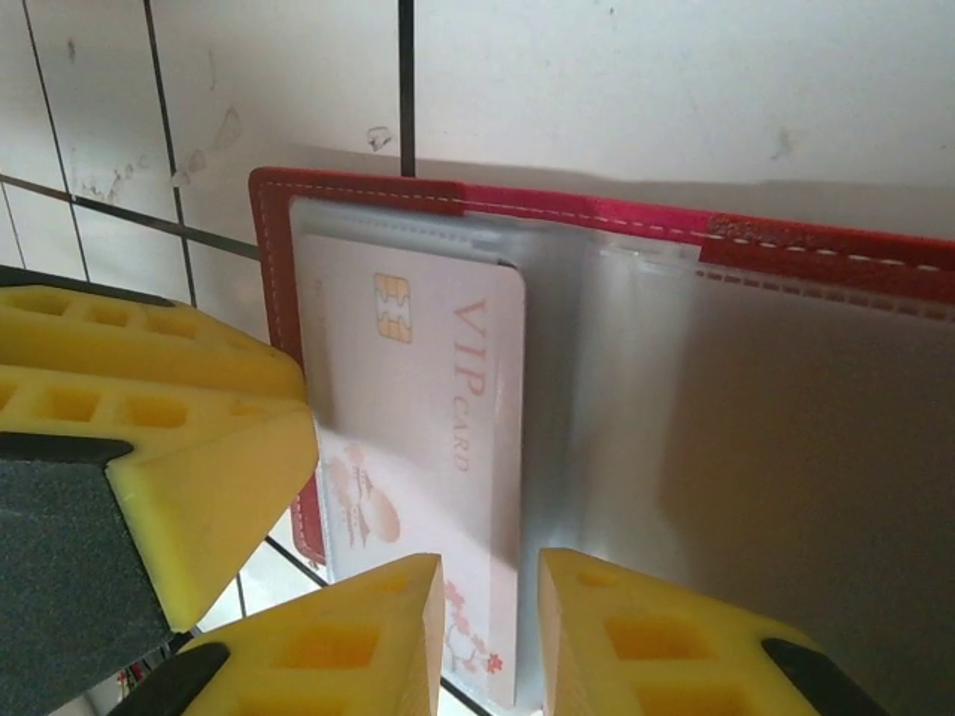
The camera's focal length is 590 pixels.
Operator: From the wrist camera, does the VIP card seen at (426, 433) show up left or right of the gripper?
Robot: left
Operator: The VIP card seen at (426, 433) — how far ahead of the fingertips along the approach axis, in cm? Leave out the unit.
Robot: 2.0
